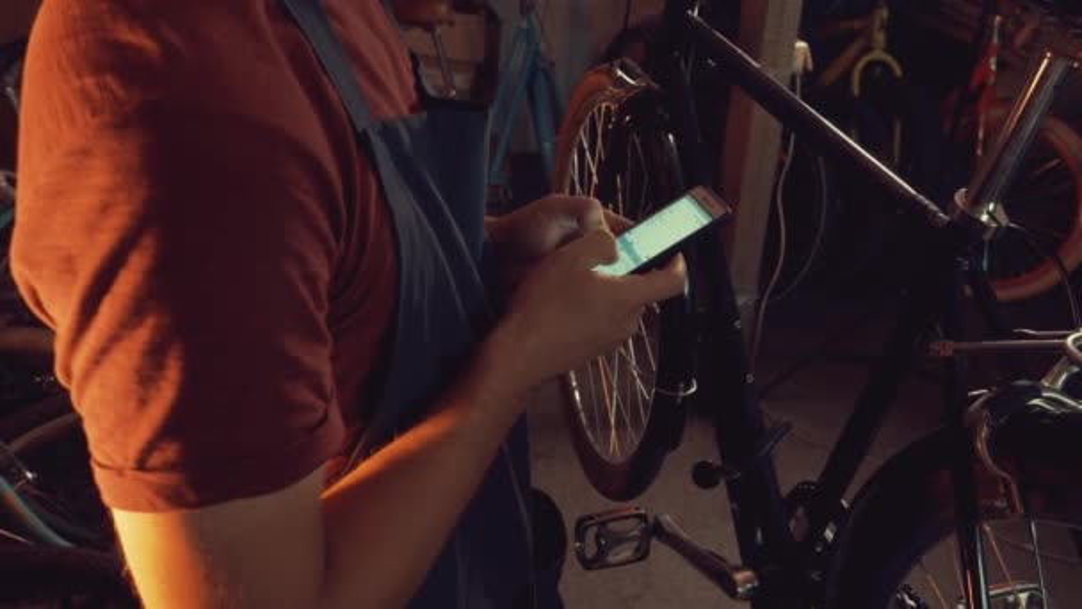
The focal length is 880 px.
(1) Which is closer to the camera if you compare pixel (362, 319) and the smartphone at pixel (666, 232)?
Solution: Pixel (362, 319)
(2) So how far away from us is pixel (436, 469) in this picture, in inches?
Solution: 21.2in
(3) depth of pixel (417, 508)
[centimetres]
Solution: 52.9cm
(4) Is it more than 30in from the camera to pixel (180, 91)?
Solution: No
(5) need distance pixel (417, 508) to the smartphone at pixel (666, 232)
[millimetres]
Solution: 349mm
